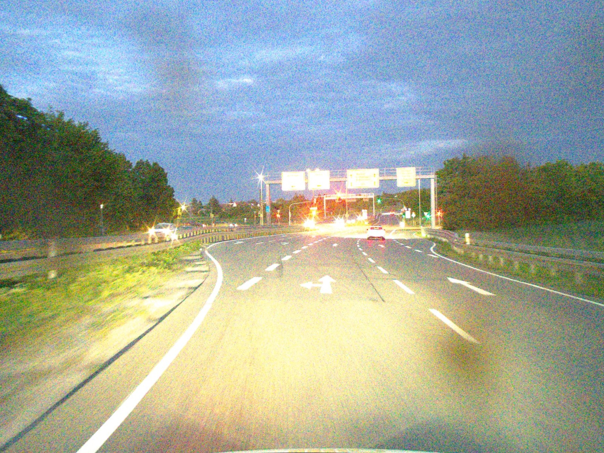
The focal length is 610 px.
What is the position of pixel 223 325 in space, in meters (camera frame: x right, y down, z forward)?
(-1.18, 1.42, 9.21)

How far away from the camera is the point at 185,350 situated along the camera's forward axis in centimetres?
728

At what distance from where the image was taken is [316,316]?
1011cm

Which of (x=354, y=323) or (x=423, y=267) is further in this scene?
(x=423, y=267)

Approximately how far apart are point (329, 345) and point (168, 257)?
19.2 meters

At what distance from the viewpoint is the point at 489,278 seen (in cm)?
1810

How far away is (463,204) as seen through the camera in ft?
256

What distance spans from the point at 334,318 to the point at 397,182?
69.2 meters

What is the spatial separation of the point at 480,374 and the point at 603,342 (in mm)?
2772

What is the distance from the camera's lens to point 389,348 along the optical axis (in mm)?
7484

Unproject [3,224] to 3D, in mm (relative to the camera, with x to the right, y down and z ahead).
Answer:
(-18960, -107, 38823)

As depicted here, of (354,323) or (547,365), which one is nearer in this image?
(547,365)

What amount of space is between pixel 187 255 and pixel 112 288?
54.1ft

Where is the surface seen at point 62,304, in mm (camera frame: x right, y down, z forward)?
(-4455, 1393, 11393)

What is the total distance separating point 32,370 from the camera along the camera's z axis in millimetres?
6588

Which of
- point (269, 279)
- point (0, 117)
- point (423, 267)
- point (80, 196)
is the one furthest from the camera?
point (80, 196)

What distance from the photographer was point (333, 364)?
21.7 ft

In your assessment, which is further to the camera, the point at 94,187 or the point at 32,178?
the point at 94,187

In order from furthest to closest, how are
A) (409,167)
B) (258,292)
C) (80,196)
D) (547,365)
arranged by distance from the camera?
1. (409,167)
2. (80,196)
3. (258,292)
4. (547,365)

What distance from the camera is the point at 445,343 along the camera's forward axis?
8017mm

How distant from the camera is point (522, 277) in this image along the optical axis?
1906cm

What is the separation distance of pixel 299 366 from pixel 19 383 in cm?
279

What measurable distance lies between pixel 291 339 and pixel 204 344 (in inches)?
46.5
